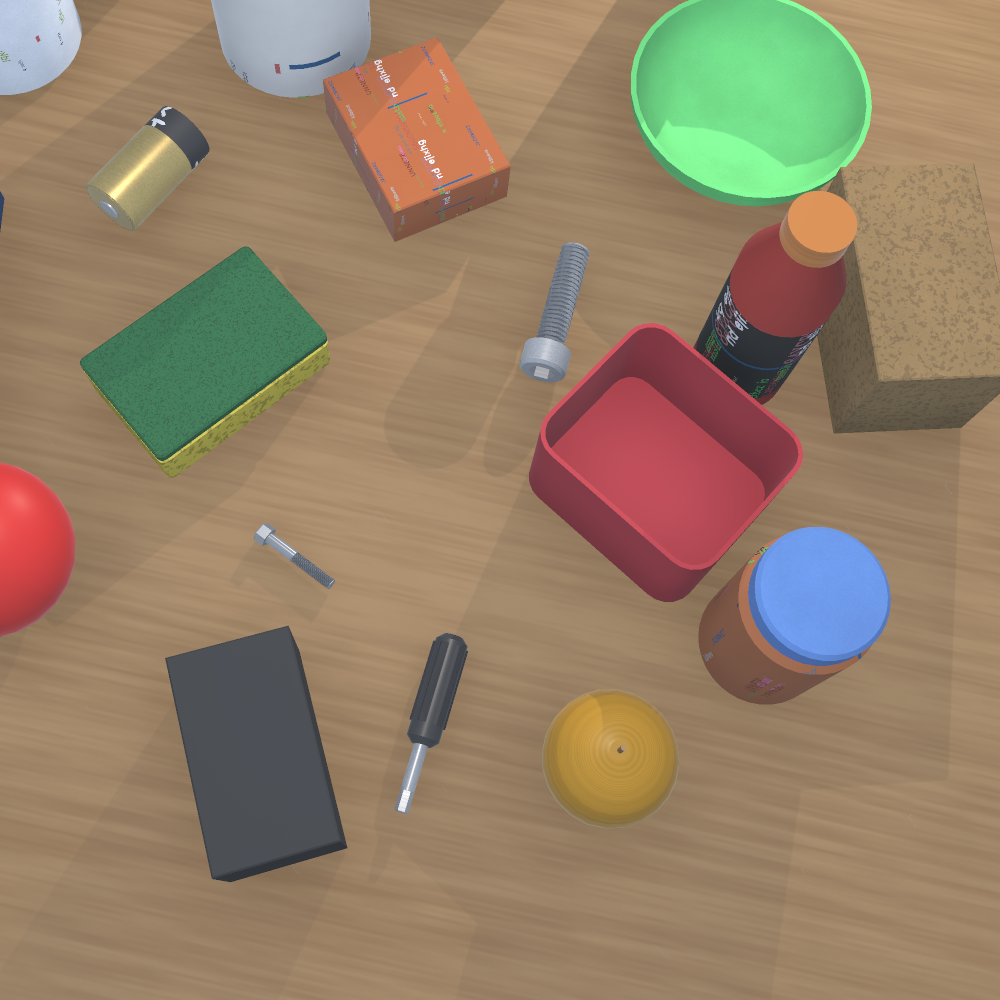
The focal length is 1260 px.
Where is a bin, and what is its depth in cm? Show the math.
Location: (661, 460)
Opposite edges: (587, 539), (729, 378)
Apparent size = √((729 - 587)² + (539 - 378)²) = 215 px
Actual size ≈ 10.6 cm
Distance = focal length · actual size / apparent size = 1260 · 10.6 / 215 = 62.1 cm
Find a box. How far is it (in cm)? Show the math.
Location: (913, 302)
Opposite edges: (904, 165), (911, 429)
Apparent size = √((911 - 904)² + (429 - 165)²) = 264 px
Actual size ≈ 13.5 cm
Distance = focal length · actual size / apparent size = 1260 · 13.5 / 264 = 64.4 cm
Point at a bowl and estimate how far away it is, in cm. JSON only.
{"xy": [749, 99], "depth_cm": 72.5}
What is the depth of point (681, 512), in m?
0.645
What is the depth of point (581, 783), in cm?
55.1
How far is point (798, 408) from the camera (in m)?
0.671
